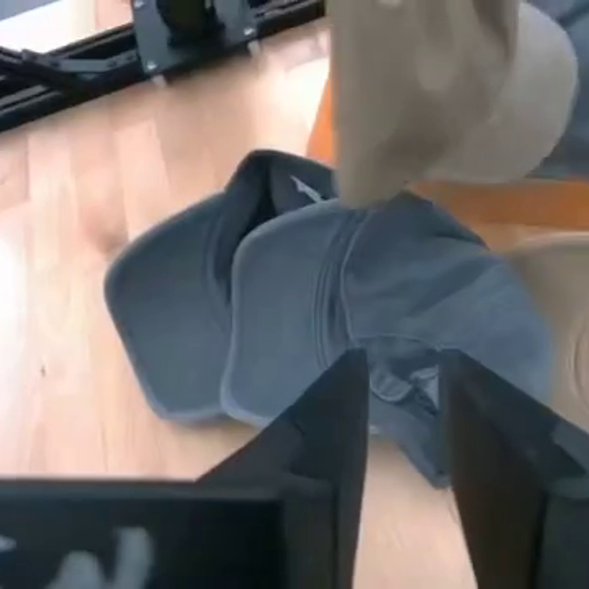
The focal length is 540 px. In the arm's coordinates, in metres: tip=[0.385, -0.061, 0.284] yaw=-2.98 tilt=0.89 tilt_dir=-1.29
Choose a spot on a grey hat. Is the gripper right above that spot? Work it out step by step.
Grey hat: at (187, 319)
Spot straight below the gripper: (435, 532)
Error right in the image ≈ -0.177 m
Error up in the image ≈ 0.148 m
Image right, in the arm's axes = (cos(yaw), sin(yaw)) = (cos(-2.98), sin(-2.98)) = (-0.987, -0.161)
Image up, in the arm's axes = (-sin(yaw), cos(yaw)) = (0.161, -0.987)
Move = error right × image right + error up × image up = -0.177 × (-0.987, -0.161) + 0.148 × (0.161, -0.987) = (0.199, -0.118) m
Goal = tip + move = (0.385, -0.061) + (0.199, -0.118) = (0.584, -0.179) m
Length of the move = √(0.199² + (-0.118)²) = 0.231 m
Lined up (within 0.02 m)? 0.231 ≥ 0.02, so no
